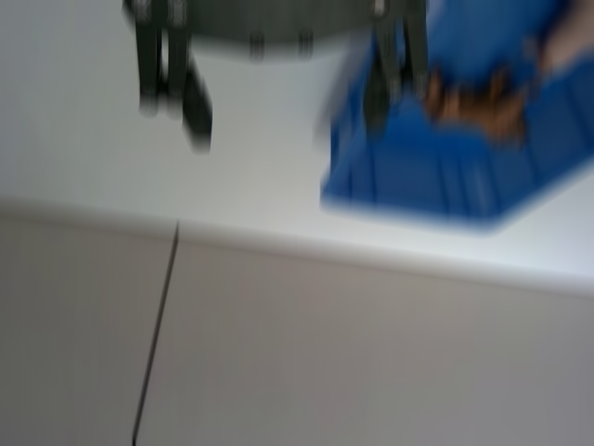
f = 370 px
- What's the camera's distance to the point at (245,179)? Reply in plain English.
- The point at (245,179) sits about 42.4 cm away.
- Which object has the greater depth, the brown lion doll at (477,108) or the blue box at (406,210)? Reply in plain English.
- That's the blue box.
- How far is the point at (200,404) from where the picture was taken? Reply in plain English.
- It's 45.1 cm away.
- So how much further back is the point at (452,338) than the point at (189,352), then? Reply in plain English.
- The point at (452,338) is farther by 10.1 cm.
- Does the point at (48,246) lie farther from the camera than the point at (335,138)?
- Yes.
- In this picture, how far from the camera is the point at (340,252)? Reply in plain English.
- 60.0 cm.
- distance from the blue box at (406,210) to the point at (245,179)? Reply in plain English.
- ~18.8 cm
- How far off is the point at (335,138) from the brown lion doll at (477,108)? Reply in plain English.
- I get 11.7 cm.
